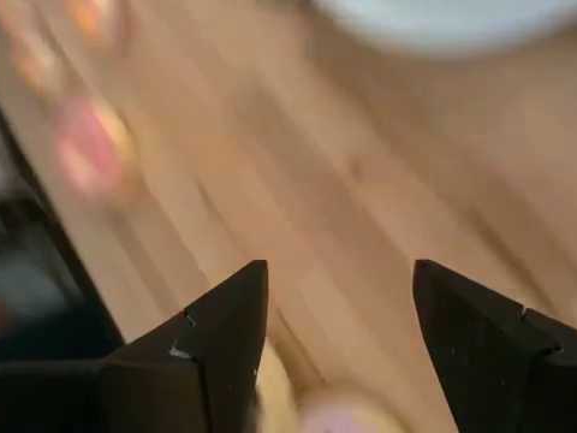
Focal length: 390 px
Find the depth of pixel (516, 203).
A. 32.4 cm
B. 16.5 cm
B. 16.5 cm
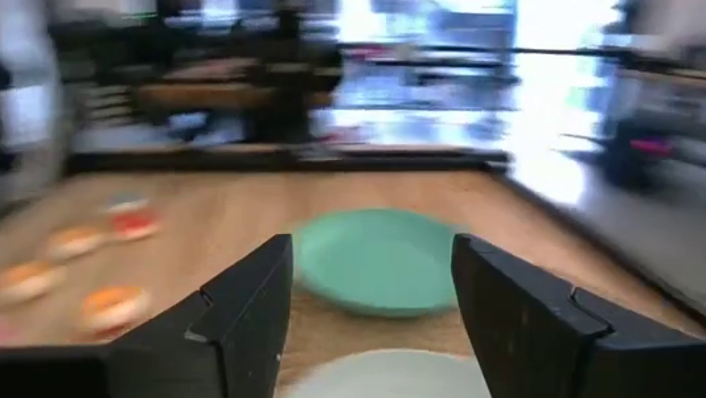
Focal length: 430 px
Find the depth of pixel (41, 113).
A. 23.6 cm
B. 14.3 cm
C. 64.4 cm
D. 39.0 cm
C. 64.4 cm
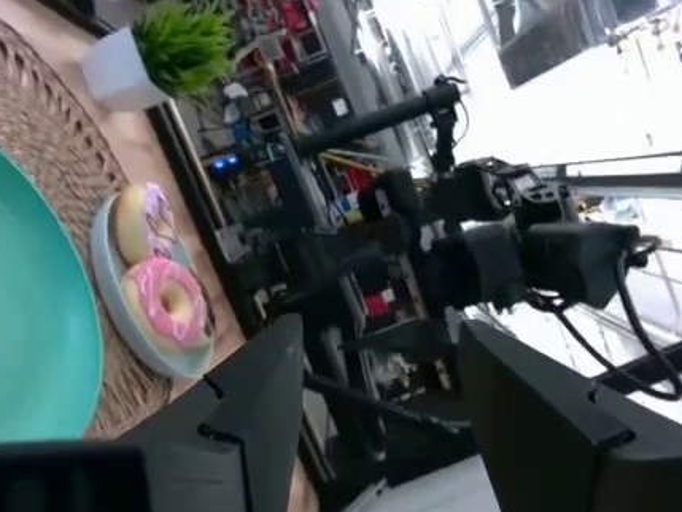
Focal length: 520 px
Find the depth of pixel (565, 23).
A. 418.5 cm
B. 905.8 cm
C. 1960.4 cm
A. 418.5 cm
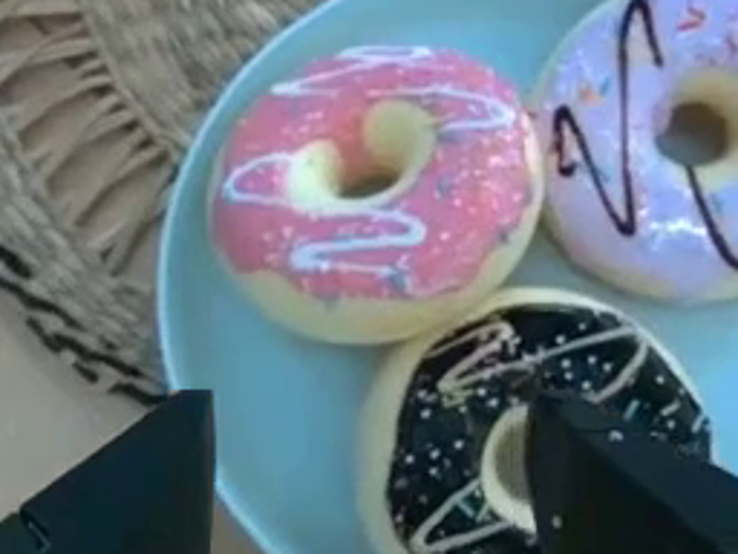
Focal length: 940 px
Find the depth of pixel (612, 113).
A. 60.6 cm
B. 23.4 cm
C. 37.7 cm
B. 23.4 cm
